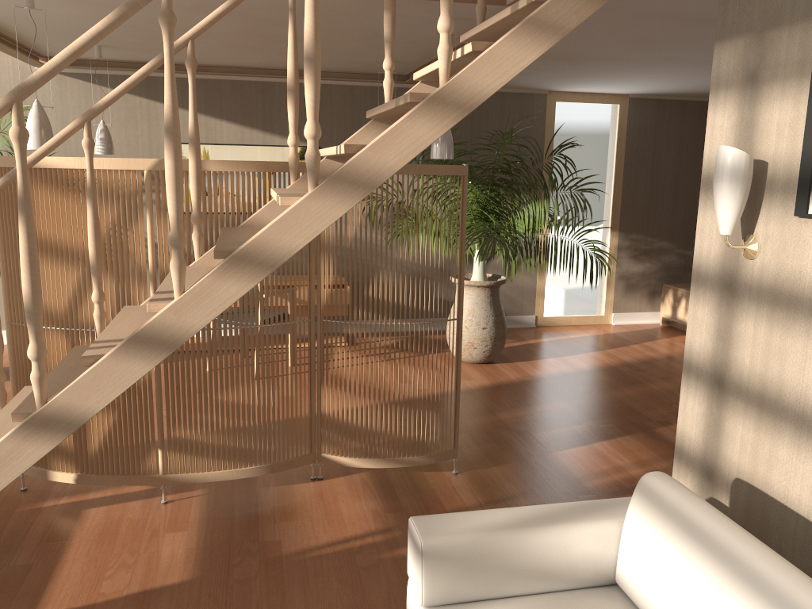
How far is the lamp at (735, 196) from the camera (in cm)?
220.5
